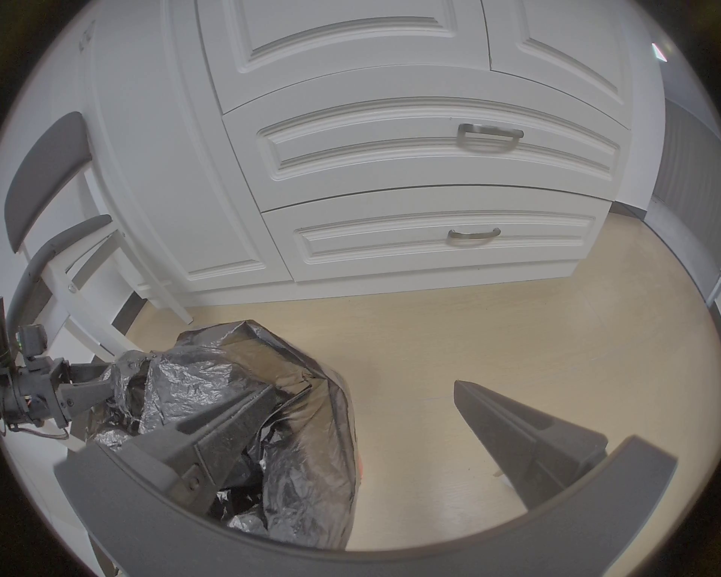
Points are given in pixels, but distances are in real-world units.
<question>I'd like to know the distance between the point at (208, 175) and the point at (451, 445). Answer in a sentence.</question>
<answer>The Euclidean distance from the point at (208, 175) to the point at (451, 445) measures 24.4 inches.</answer>
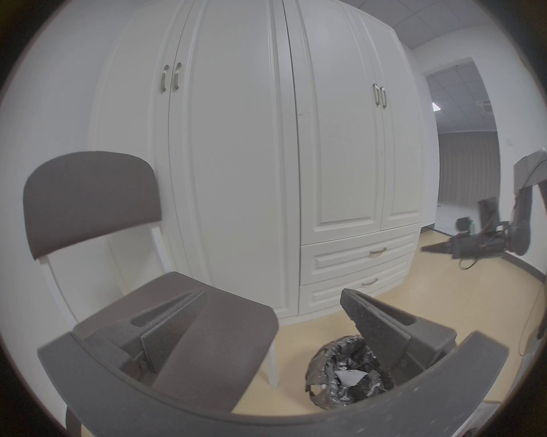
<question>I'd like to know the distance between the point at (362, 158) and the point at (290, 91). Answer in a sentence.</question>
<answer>The Euclidean distance from the point at (362, 158) to the point at (290, 91) measures 13.8 inches.</answer>
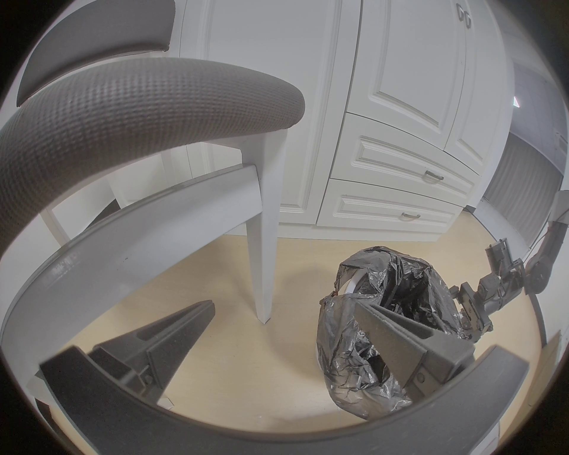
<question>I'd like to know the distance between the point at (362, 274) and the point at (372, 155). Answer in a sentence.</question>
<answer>The Euclidean distance from the point at (362, 274) to the point at (372, 155) measures 14.0 inches.</answer>
